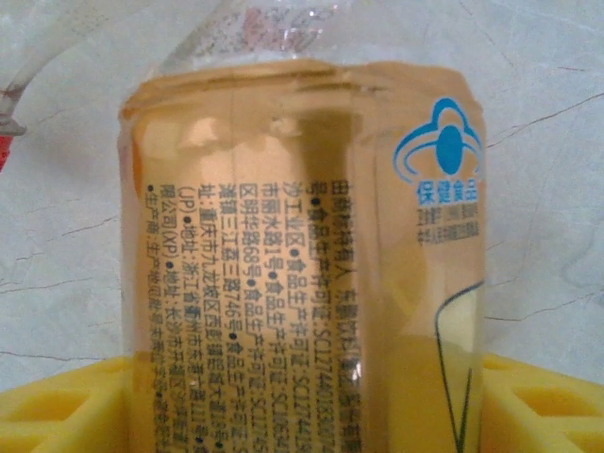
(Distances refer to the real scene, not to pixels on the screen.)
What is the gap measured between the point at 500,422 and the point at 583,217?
0.069 meters

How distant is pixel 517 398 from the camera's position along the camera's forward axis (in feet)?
0.213

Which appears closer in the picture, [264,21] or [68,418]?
[68,418]

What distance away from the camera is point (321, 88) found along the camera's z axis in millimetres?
43

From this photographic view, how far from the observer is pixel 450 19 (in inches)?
3.87

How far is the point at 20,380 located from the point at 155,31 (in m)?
0.119

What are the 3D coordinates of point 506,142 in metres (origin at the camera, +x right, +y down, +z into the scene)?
(0.058, -0.024, 0.101)

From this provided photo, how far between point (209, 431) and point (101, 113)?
0.314ft

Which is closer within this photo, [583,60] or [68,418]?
[68,418]

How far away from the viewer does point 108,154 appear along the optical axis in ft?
0.358

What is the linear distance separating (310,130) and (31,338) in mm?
124

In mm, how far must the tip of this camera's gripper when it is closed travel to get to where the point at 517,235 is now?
71

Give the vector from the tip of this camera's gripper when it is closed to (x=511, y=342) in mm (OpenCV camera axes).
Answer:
(62, -2, 15)

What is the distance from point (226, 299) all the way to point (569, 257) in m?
0.103

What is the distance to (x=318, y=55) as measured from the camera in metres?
0.102

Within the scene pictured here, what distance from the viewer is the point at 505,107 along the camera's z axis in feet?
0.328

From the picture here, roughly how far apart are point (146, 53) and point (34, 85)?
3.6cm

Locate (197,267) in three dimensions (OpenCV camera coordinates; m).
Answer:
(-0.013, 0.005, 0.047)

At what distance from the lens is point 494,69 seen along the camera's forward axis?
99 mm

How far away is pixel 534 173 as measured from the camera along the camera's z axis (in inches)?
4.00

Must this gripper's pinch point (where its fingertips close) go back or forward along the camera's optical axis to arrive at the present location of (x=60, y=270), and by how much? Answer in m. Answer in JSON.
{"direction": "forward", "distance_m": 0.022}

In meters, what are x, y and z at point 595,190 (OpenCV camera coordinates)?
(0.082, -0.010, 0.101)

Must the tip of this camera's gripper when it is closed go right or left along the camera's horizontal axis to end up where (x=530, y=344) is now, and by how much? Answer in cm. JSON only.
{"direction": "right", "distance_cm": 6.8}

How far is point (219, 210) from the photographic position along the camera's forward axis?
46 millimetres

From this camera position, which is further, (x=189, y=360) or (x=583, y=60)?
(x=583, y=60)
